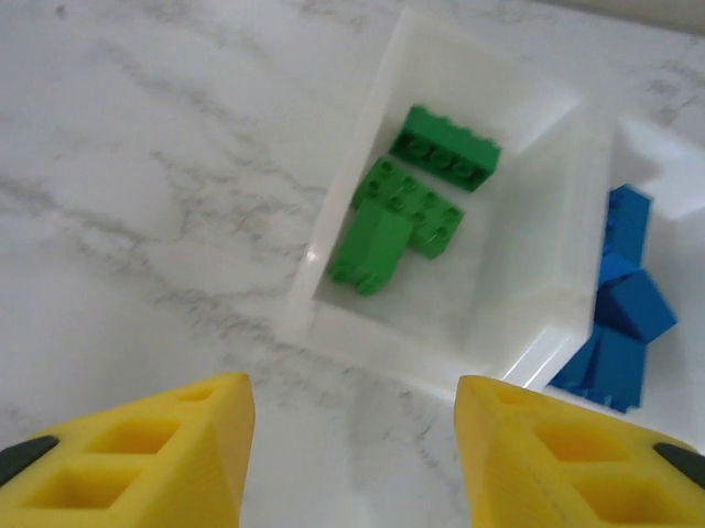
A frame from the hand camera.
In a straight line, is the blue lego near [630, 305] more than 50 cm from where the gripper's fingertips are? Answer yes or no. no
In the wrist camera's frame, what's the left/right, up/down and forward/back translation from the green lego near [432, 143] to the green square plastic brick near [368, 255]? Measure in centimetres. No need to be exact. 4 cm to the left; 7 cm down; 3 cm back
